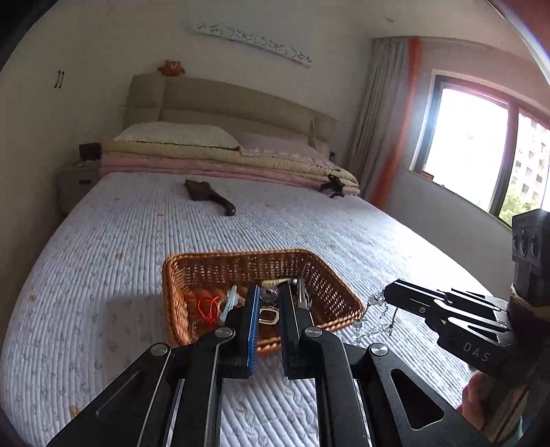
(1) For the spot at pixel (295, 167) and the spot at pixel (218, 369), which is farther from the camera?
[1] the spot at pixel (218, 369) [2] the spot at pixel (295, 167)
Solution: 2
(2) camera to the spot at pixel (263, 227) distance pls
[1] 51 in [2] 73 in [3] 36 in [4] 25 in
Solution: 4
(3) Which is farther out, the spot at pixel (298, 280) or the spot at pixel (146, 84)?
[1] the spot at pixel (146, 84) [2] the spot at pixel (298, 280)
Solution: 1
(4) How distant is the spot at pixel (164, 190) from the spot at pixel (298, 280)?
[1] 16 in [2] 62 in [3] 39 in [4] 25 in
Solution: 4
(5) Based on this photo, what's the distance between the spot at pixel (295, 167) and the spot at pixel (263, 157)?
[1] 9 in [2] 4 in
Solution: 1
(6) How far is the spot at pixel (263, 157) from me, looking through this camera?
[1] 71 in [2] 30 in [3] 46 in
Solution: 3
(7) The spot at pixel (164, 190) — depth?
[1] 8 in [2] 4 in [3] 28 in [4] 15 in
Solution: 3
(8) dist the spot at pixel (218, 369) to the spot at pixel (146, 84)?
[1] 44 in [2] 28 in [3] 69 in
Solution: 3
